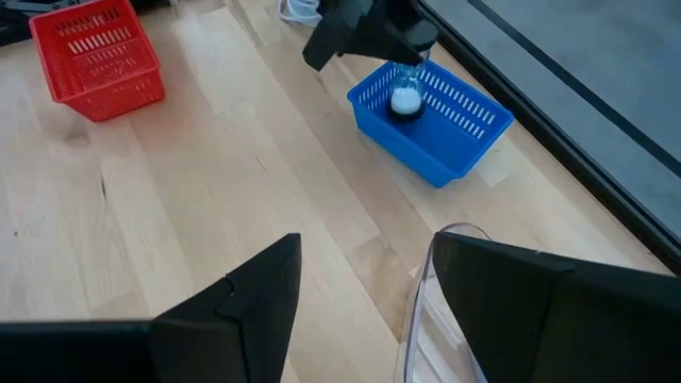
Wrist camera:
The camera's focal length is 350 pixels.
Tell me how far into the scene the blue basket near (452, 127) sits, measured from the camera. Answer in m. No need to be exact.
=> ~0.43 m
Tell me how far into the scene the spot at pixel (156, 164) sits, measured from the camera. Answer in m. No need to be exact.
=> ~0.40 m
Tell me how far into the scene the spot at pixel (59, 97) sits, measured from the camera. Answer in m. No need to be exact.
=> ~0.37 m
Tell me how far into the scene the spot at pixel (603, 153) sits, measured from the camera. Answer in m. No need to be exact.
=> ~1.46 m
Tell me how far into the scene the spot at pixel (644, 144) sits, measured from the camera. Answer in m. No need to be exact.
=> ~1.49 m
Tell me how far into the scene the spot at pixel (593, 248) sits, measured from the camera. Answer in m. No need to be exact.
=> ~0.37 m
